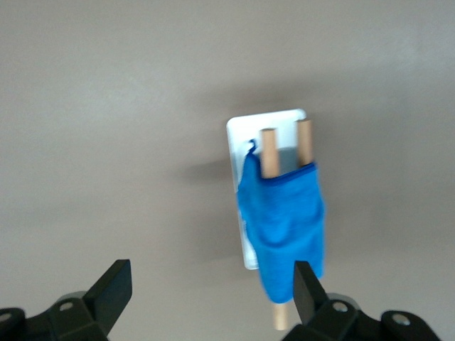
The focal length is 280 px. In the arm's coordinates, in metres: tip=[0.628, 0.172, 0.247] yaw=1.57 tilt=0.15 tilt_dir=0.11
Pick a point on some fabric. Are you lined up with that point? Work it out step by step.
Fabric: pixel (281, 207)
Where the gripper would land: (219, 176)
Offset right in the picture ≈ 0.066 m
Offset up in the picture ≈ -0.002 m
Picture right, in the arm's axes = (cos(yaw), sin(yaw)) = (cos(1.57), sin(1.57)) = (0.001, 1.000)
Picture up, in the arm's axes = (-sin(yaw), cos(yaw)) = (-1.000, 0.001)
Move = offset right × picture right + offset up × picture up = 0.066 × (0.001, 1.000) + (-0.002) × (-1.000, 0.001) = (0.002, 0.066) m
New position = tip + move = (0.628, 0.172) + (0.002, 0.066) = (0.630, 0.238) m
Length of the move = √(0.002² + 0.066²) = 0.066 m
Lined up (within 0.02 m)? 0.066 ≥ 0.02, so no
